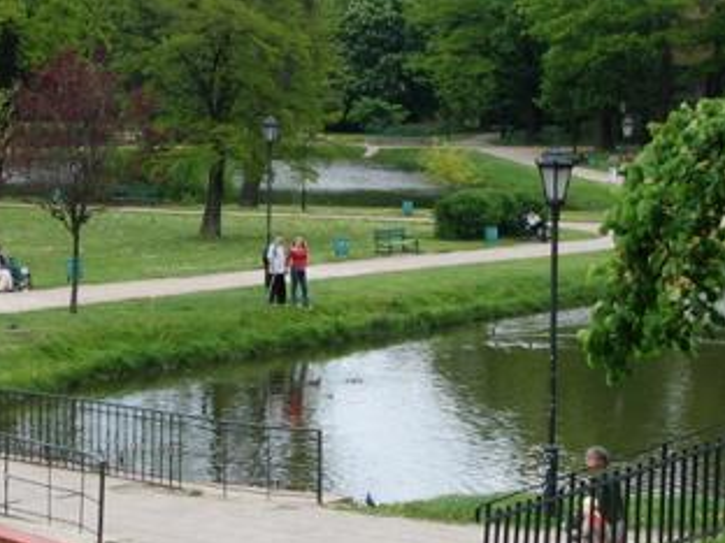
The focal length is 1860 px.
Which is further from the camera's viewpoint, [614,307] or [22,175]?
[22,175]

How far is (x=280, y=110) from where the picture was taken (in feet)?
175

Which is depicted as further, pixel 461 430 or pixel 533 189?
pixel 533 189

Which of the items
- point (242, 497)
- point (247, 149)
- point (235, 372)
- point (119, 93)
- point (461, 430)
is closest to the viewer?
point (242, 497)

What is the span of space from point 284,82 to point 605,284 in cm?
4202

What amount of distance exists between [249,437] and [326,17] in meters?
40.0

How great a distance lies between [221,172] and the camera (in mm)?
53698

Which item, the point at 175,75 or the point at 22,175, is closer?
the point at 22,175

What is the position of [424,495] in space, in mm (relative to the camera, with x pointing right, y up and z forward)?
(799, -2932, 24368)

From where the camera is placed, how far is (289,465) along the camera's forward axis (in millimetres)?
26045

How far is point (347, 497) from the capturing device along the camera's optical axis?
2305 centimetres

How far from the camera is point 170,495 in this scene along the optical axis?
2083cm

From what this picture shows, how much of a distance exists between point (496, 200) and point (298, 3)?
8.86 m

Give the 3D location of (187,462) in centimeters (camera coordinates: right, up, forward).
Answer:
(-247, -270, 2604)

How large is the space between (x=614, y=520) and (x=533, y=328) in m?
26.0

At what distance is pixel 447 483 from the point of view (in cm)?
2523

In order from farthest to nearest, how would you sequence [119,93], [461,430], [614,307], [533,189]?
1. [533,189]
2. [119,93]
3. [461,430]
4. [614,307]

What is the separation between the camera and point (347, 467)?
26.4 metres

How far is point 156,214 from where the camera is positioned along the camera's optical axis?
2457 inches

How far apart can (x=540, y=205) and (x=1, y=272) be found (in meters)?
24.1

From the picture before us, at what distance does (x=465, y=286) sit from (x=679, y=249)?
32848 millimetres

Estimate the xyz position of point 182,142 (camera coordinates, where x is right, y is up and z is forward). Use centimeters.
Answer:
(-523, 375, 5371)

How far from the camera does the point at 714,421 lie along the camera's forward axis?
30.2 meters
